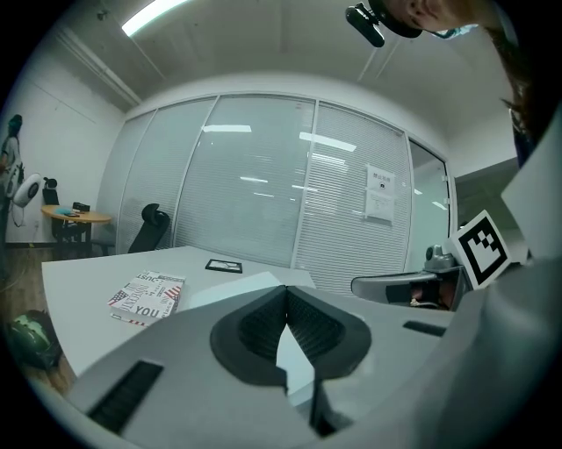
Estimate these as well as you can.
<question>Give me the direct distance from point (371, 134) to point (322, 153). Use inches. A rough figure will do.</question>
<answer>26 in.</answer>
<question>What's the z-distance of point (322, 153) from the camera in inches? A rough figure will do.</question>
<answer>41 in.</answer>
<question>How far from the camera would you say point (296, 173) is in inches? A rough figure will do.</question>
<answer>40 in.</answer>
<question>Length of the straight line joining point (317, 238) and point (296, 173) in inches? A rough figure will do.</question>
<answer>21 in.</answer>
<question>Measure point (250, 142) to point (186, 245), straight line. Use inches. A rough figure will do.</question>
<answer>42 in.</answer>
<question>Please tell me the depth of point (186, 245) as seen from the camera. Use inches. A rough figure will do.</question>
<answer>39 in.</answer>
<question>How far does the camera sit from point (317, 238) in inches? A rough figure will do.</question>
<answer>39 in.</answer>
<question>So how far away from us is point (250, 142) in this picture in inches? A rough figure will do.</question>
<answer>41 in.</answer>
